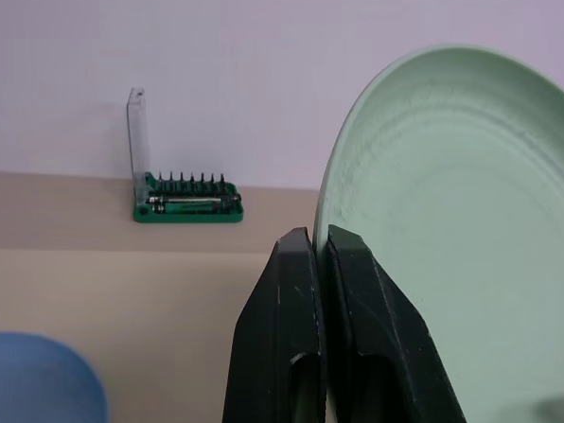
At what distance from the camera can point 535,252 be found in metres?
0.161

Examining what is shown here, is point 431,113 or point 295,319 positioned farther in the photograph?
point 431,113

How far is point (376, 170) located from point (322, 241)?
0.054m

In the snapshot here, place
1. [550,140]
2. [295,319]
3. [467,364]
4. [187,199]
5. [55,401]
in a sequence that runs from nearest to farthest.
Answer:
[295,319] → [467,364] → [550,140] → [55,401] → [187,199]

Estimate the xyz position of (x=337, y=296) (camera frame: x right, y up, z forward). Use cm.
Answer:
(1.1, -1.6, 7.1)

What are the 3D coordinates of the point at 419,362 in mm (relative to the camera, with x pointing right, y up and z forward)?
(22, -25, 61)

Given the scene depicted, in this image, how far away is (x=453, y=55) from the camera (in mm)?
145

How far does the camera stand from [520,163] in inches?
6.72

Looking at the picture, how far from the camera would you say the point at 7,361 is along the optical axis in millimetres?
275

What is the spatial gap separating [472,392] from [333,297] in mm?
83

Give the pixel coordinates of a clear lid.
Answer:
(137,149)

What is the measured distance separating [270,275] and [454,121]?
121 millimetres

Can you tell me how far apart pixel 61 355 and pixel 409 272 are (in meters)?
0.278

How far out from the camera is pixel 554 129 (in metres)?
0.174

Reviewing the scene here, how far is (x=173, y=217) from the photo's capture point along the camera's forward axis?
1.694 ft

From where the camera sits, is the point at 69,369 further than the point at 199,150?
No

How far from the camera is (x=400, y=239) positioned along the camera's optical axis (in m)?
0.131

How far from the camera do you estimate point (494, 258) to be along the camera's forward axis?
0.483 feet
